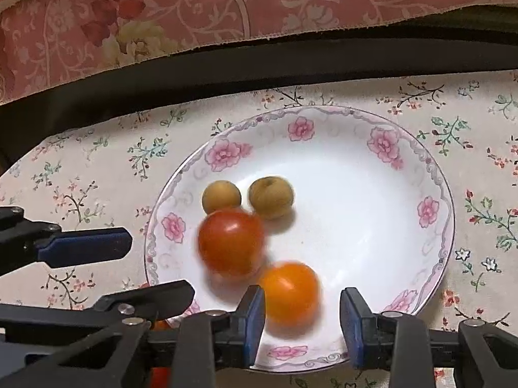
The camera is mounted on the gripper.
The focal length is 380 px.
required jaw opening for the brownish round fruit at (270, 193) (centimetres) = 3
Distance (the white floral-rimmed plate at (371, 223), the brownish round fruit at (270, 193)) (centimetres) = 6
